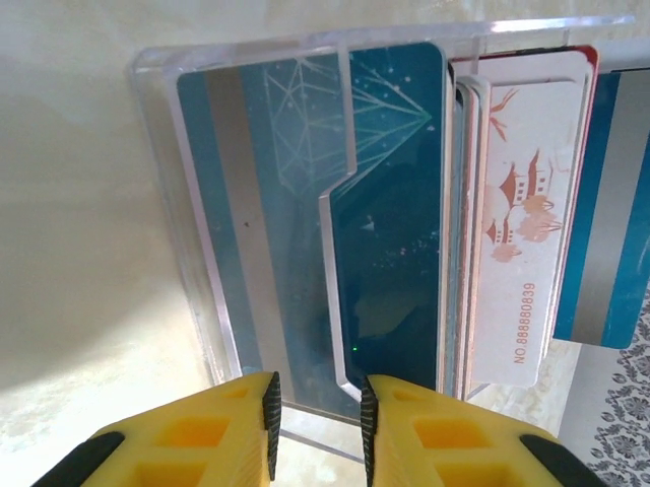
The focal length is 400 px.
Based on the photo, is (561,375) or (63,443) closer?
(63,443)

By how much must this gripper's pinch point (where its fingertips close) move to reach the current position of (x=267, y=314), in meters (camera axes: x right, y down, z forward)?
(-0.013, -0.017, 0.006)

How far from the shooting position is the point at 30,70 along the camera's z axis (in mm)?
74

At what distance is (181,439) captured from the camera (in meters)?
0.070

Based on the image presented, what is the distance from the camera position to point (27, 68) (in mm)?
73

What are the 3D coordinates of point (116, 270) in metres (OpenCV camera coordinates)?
(-0.047, 0.005, 0.093)

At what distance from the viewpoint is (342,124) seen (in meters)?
0.071

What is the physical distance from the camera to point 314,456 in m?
0.165

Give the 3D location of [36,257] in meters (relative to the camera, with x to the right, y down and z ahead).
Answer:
(-0.058, 0.002, 0.081)

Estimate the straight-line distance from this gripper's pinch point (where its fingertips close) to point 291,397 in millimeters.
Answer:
19

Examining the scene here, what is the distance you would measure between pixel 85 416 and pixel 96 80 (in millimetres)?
78

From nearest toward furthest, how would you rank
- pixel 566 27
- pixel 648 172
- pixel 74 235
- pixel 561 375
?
pixel 74 235 → pixel 648 172 → pixel 566 27 → pixel 561 375

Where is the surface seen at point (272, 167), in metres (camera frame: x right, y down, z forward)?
(-0.009, -0.016, 0.081)

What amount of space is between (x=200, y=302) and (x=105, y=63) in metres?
0.061

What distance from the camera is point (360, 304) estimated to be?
8.5 centimetres

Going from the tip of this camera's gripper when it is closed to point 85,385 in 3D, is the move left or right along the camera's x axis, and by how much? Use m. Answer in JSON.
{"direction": "left", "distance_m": 0.056}

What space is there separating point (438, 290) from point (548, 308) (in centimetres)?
5.3

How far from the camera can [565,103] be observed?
0.087m

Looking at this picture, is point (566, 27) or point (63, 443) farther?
point (566, 27)

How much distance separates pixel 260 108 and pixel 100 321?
0.062 m

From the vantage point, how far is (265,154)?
0.263 ft

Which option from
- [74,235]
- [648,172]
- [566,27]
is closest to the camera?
[74,235]

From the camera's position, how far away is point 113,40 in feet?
0.267

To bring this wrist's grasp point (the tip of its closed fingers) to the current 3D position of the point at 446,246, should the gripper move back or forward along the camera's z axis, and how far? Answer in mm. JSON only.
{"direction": "back", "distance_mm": 19}

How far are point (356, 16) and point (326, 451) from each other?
0.166m

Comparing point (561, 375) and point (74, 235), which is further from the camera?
point (561, 375)

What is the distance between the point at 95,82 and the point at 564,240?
115mm
